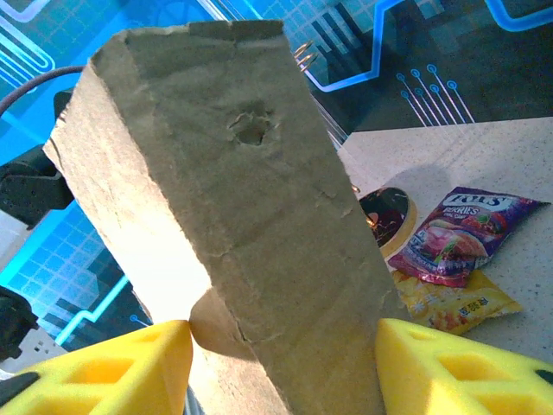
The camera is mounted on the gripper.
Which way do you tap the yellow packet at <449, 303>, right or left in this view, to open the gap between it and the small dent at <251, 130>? right
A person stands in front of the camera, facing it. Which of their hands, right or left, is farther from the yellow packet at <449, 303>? right
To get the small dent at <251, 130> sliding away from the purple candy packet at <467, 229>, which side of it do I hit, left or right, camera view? right
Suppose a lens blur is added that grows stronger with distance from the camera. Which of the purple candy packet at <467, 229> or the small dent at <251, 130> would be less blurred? the small dent
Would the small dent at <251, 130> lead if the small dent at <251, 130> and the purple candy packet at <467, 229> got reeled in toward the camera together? yes
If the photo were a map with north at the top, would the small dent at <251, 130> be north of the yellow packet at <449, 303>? yes
